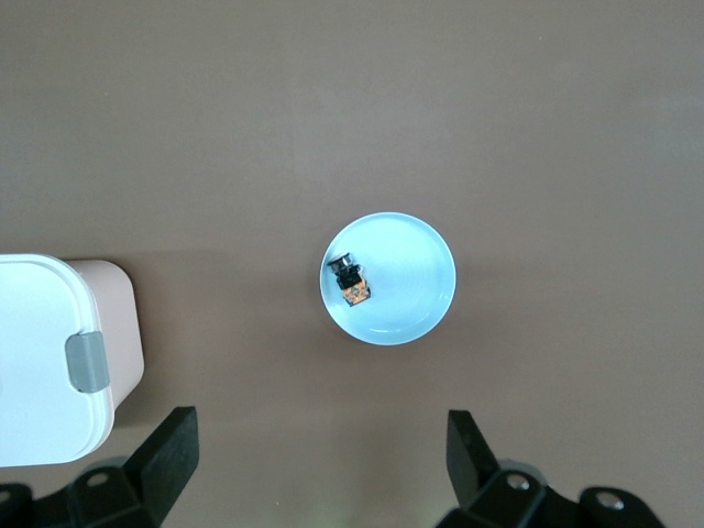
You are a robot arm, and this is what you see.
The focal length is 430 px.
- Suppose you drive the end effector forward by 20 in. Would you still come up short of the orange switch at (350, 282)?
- No.
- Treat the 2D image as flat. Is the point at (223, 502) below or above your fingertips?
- Below.
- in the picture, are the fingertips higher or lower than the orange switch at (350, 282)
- Lower.
